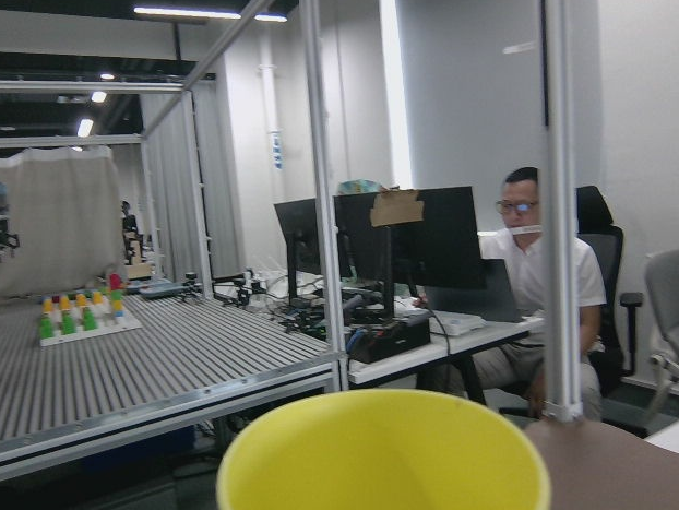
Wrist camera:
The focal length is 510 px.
As far as I can tell, the point at (550, 223) is 0.754 m from the camera.
Seen from the camera, the point at (454, 346) lies at a depth of 1.426 m.
From the camera's viewpoint, the farther of the point at (326, 273) and the point at (11, 354) is the point at (11, 354).
The actual distance between the point at (11, 354) and the point at (326, 273) is close to 1.039 m.
Checking the point at (294, 459) against the point at (563, 129), the one with less depth is the point at (294, 459).
